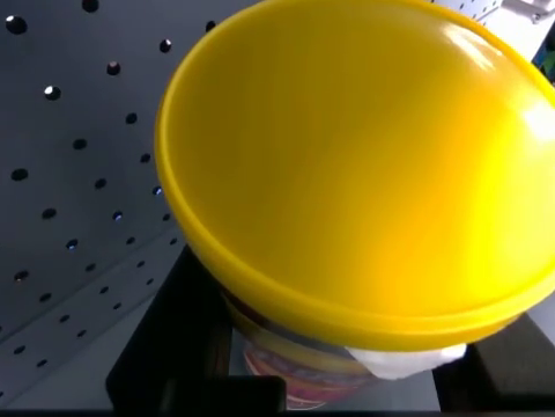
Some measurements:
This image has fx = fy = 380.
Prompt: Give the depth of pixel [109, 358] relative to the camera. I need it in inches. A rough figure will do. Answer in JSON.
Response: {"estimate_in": 9}

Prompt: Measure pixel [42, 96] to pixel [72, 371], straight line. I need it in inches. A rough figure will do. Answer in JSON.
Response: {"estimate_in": 7}

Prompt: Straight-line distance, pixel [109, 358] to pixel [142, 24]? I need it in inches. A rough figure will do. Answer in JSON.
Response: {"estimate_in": 8}

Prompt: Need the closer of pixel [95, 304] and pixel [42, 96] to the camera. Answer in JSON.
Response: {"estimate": "pixel [42, 96]"}

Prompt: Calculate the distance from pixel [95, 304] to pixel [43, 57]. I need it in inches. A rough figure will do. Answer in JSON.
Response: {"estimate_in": 6}

